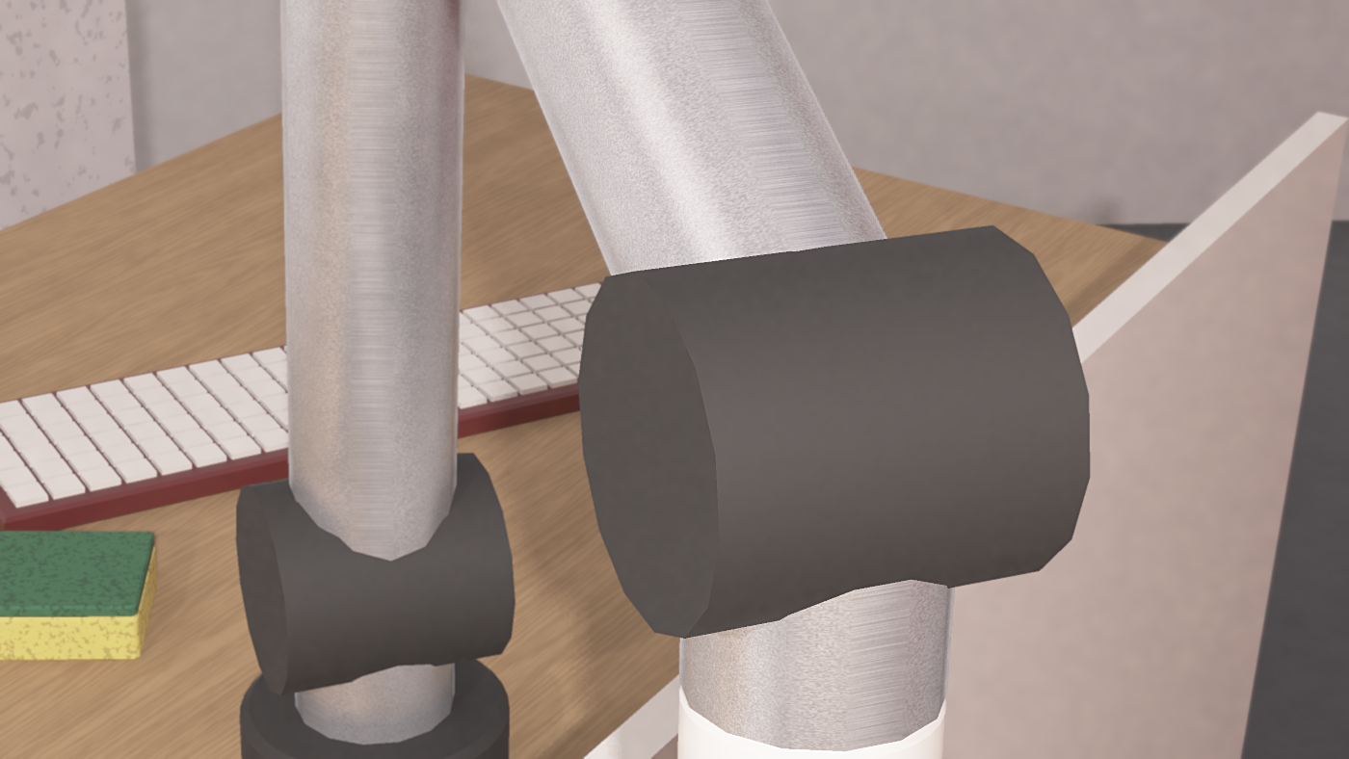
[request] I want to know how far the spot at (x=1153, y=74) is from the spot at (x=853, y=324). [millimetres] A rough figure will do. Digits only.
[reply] 3656
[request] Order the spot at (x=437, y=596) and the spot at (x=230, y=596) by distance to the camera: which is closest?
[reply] spot at (x=437, y=596)
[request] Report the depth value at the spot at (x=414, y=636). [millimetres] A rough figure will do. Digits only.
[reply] 975
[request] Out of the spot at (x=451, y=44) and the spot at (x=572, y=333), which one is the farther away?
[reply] spot at (x=572, y=333)
